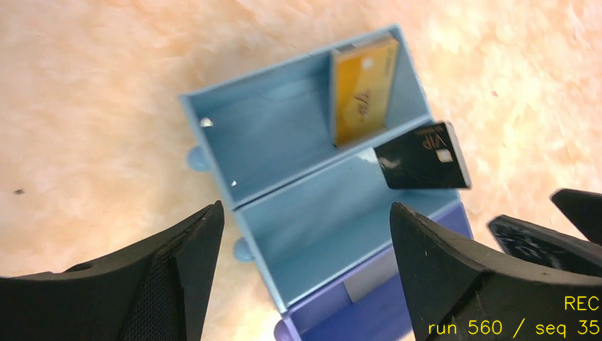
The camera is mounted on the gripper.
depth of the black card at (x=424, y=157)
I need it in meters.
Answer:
0.248 m
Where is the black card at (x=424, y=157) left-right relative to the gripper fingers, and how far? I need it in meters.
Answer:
Right 0.096 m
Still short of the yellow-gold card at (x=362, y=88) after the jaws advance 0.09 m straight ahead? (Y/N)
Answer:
Y
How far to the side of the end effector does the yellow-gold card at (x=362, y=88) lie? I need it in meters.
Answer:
Right 0.044 m
